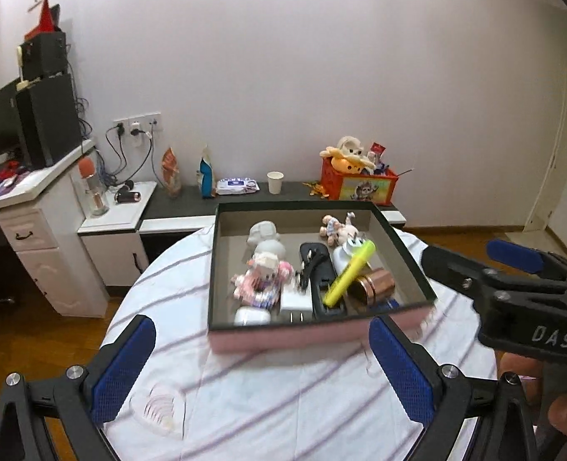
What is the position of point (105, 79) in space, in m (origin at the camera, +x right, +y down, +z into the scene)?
(-0.794, -0.720, 0.825)

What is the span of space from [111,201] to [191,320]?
3.319 feet

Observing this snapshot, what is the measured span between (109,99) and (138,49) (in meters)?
0.275

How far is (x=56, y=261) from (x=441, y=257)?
3.823 feet

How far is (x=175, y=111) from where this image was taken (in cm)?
101.7

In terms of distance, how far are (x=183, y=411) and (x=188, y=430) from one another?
0.023 m

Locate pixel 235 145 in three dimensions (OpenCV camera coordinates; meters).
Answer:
(-0.226, -0.408, 1.173)

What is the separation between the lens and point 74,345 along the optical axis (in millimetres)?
826

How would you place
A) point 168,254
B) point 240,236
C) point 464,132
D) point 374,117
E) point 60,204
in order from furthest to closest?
point 464,132
point 374,117
point 60,204
point 240,236
point 168,254

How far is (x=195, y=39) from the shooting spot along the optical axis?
2.750ft

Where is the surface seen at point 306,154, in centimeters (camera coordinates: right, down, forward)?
(12.2, -38.6, 126.2)

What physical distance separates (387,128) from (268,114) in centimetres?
64.7

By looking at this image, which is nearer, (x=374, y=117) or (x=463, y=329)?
(x=463, y=329)

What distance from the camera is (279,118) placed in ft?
3.714

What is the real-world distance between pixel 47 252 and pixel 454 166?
228.5 centimetres

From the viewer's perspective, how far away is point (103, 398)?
2.10 inches

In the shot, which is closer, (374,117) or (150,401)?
(150,401)

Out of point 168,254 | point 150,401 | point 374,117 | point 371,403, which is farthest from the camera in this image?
point 374,117

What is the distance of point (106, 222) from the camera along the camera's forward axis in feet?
2.921

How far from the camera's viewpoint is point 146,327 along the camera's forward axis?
9.3 cm

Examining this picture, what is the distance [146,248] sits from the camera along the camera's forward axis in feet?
3.228

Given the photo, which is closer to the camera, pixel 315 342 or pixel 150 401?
pixel 150 401

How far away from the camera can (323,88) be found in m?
1.076
